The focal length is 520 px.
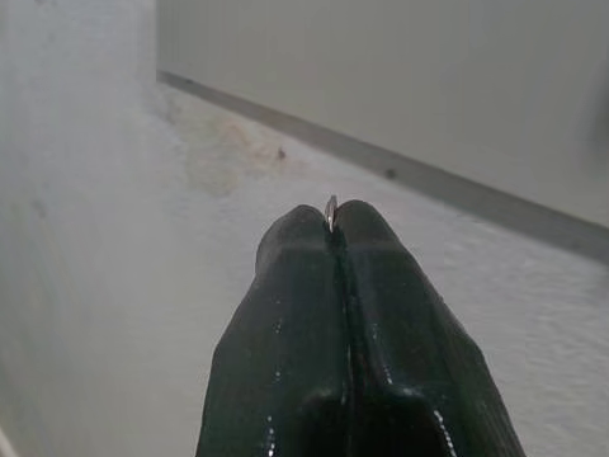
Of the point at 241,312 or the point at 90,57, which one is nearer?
the point at 241,312

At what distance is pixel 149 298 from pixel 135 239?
4.0cm

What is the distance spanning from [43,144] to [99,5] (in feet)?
0.517

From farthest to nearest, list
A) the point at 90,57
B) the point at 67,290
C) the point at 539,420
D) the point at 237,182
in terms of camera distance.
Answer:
the point at 67,290
the point at 90,57
the point at 237,182
the point at 539,420

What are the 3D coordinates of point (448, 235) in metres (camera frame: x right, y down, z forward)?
(0.045, 0.002, 0.164)

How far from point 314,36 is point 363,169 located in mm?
49

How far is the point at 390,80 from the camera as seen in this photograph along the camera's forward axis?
158 millimetres

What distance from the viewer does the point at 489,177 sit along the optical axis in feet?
0.483

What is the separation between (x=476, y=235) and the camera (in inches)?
6.21

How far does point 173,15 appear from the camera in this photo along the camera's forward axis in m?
0.223

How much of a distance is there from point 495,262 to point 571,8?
72 millimetres

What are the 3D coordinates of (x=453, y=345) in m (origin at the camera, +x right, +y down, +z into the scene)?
(0.018, 0.014, 0.066)

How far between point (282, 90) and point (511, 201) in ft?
0.302

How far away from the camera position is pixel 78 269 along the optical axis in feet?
1.331

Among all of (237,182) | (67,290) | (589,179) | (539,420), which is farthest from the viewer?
(67,290)

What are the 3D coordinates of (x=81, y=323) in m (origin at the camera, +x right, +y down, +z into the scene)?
(-0.189, 0.080, 0.433)

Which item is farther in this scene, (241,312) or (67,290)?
(67,290)

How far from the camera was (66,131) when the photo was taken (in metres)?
0.346

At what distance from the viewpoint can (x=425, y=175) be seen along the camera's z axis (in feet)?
0.531

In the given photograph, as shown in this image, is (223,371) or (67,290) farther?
(67,290)

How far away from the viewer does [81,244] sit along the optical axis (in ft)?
1.259

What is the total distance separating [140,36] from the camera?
248mm

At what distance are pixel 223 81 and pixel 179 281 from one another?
4.99 inches
